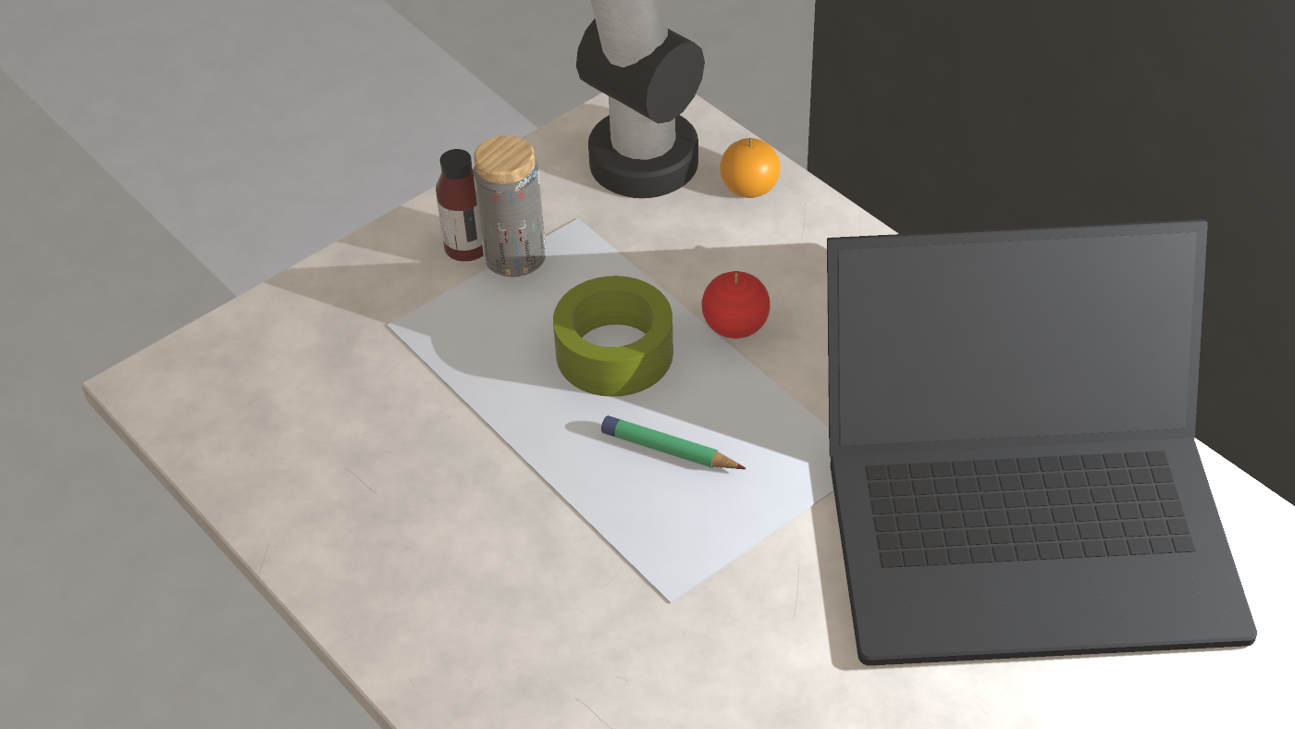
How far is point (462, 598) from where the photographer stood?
5.089 feet

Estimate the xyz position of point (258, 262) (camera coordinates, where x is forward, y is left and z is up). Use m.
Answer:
(2.778, 0.587, 0.154)

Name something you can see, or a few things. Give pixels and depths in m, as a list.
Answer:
- jar (509, 205): 1.738 m

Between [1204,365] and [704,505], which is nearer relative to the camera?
[704,505]

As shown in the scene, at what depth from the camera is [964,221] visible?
219.4 centimetres

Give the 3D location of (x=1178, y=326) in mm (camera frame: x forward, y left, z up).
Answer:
(1597, -461, 33)

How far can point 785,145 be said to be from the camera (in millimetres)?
2932

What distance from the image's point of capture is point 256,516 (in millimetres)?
1617

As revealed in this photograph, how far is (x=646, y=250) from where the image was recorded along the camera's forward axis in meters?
1.837

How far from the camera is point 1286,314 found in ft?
6.112

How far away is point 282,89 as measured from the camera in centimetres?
306.4

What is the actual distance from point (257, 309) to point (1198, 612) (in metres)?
0.916

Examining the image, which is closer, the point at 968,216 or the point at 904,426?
the point at 904,426

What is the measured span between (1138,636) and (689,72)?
0.701m

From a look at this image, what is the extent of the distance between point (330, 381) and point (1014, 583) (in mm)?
654

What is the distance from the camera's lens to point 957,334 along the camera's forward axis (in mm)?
1594

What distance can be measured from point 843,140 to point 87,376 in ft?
3.713

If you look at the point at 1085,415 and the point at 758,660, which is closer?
the point at 758,660
